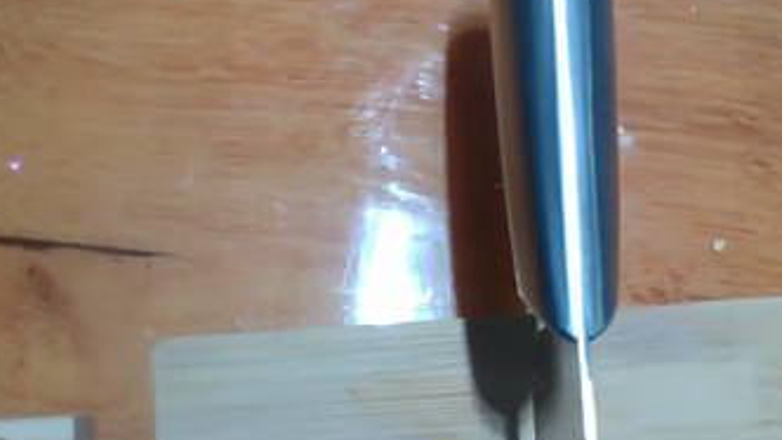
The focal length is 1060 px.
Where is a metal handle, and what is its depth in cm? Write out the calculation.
Pixel: (557, 243)
Endpoints: (499, 127), (614, 121)
Apparent span = sqrt((614 - 499)^2 + (127 - 121)^2) = 115 px
True span ≈ 2.0 cm
Depth = focal length * true span / apparent span = 1060 * 2.0 / 115 = 18.4 cm
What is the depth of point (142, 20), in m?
0.329
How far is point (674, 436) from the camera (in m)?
0.299
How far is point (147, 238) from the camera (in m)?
0.322
